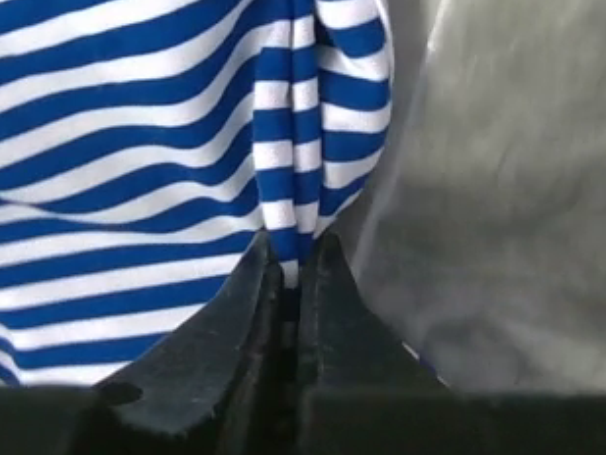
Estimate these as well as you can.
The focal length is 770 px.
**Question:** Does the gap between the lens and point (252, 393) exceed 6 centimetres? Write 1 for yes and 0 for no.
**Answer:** 1

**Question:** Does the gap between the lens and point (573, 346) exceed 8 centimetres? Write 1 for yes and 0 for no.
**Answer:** 1

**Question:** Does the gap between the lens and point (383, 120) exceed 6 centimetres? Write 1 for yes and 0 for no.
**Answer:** 1

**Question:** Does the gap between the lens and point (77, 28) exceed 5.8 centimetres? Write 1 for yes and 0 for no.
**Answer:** 1

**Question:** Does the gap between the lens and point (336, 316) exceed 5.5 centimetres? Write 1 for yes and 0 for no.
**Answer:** 1

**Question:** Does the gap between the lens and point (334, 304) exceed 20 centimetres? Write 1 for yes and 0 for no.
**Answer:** 0

